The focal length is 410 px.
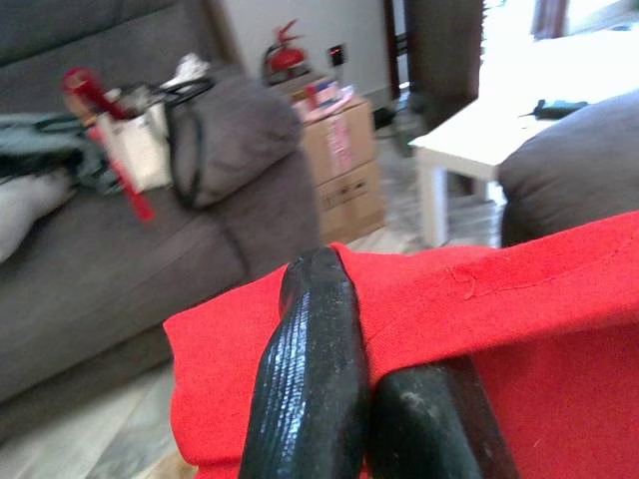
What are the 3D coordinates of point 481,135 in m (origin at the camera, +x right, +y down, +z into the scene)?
(0.368, -0.238, 0.933)

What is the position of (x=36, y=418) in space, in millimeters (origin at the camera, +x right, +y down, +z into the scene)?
(-605, 382, 859)

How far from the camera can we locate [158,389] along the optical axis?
963 mm

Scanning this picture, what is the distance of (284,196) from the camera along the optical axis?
0.858m

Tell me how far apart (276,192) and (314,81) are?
40.9 cm

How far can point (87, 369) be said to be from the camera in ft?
2.790

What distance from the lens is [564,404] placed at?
0.084 meters

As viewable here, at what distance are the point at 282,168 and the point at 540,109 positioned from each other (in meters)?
0.617

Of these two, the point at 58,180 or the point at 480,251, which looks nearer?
the point at 480,251

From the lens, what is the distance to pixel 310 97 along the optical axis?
104.1cm

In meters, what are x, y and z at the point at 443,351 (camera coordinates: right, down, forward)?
(0.017, 0.016, 0.056)

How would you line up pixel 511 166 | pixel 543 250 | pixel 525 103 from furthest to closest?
1. pixel 525 103
2. pixel 511 166
3. pixel 543 250

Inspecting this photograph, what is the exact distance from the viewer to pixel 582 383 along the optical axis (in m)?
0.084

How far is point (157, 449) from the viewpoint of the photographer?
85.7 cm

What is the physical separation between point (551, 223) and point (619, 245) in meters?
0.468

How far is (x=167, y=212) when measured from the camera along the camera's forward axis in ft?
2.653

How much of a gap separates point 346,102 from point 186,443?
1.032 m

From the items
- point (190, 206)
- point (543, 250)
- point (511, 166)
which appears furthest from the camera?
point (190, 206)

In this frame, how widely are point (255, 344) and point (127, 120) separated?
82.6 cm

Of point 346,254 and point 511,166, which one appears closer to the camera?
point 346,254

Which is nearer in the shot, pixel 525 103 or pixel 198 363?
pixel 198 363

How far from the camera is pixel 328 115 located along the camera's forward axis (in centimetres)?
101.5

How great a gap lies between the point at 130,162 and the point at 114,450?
61.8cm
